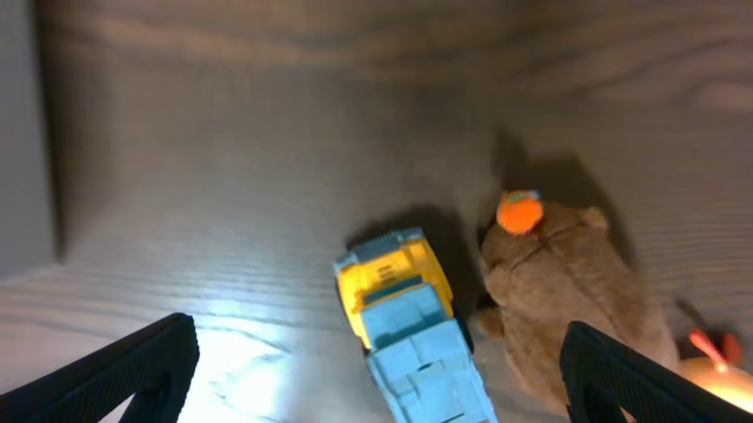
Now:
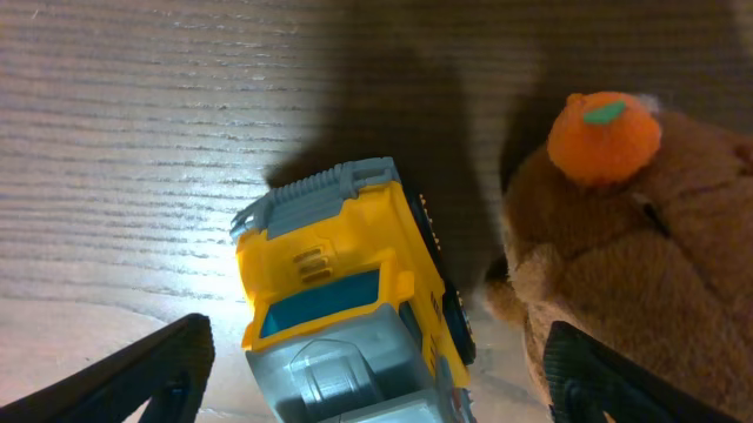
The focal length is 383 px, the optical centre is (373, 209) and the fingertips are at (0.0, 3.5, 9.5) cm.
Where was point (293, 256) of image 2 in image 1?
[377, 269]
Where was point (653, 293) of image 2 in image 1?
[547, 276]
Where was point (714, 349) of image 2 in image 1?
[572, 294]
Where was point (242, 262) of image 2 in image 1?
[346, 278]
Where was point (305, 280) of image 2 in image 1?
[383, 282]
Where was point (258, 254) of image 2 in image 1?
[356, 272]
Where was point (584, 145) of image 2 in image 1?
[511, 214]
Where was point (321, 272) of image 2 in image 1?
[391, 277]
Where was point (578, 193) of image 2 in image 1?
[513, 238]
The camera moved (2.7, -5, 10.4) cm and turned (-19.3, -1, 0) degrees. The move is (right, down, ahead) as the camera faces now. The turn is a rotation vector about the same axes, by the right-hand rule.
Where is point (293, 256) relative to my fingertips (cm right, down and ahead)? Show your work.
Match in image 1: (377, 269)
Lens distortion: small
Corrected for the turn = (377, 269) rotated by (19.3, 1, 0) degrees = (384, 139)
Parallax in y = 139 − 256 = -117 px
Pixels from centre = 139 − 209 = -70 px
Depth = (focal length × move down − pixels from centre × move ahead) ÷ parallax = (383 × (-5) − (-70) × 10.4) ÷ (-117) = (-1915 − (-728)) ÷ (-117) = -1187 ÷ (-117) = 10.1 cm
Right of the camera = (x − centre x) × depth ÷ focal length = (293 − 373) × 10.1 ÷ 383 = -2.1 cm
Down from the camera = (y − centre y) × depth ÷ focal length = (256 − 209) × 10.1 ÷ 383 = 1.2 cm
Offset = (right, down, depth) − fingertips = (-2.1, 1.2, 10.1) − (0.0, 3.5, 9.5) = (-2.1, -2.3, 0.6) cm
Between the fingers? no
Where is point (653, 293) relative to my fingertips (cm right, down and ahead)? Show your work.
Match in image 1: (547, 276)
Lens distortion: small
Corrected for the turn = (547, 276) rotated by (19.3, 1, 0) degrees = (555, 146)
Parallax in y = 146 − 293 = -147 px
Pixels from centre = 146 − 209 = -63 px
Depth = (focal length × move down − pixels from centre × move ahead) ÷ parallax = (383 × (-5) − (-63) × 10.4) ÷ (-147) = (-1915 − (-655.2)) ÷ (-147) = -1259.8 ÷ (-147) = 8.6 cm
Right of the camera = (x − centre x) × depth ÷ focal length = (653 − 373) × 8.6 ÷ 383 = 6.3 cm
Down from the camera = (y − centre y) × depth ÷ focal length = (293 − 209) × 8.6 ÷ 383 = 1.9 cm
Offset = (right, down, depth) − fingertips = (6.3, 1.9, 8.6) − (0.0, 3.5, 9.5) = (6.3, -1.6, -0.9) cm
Between the fingers? no
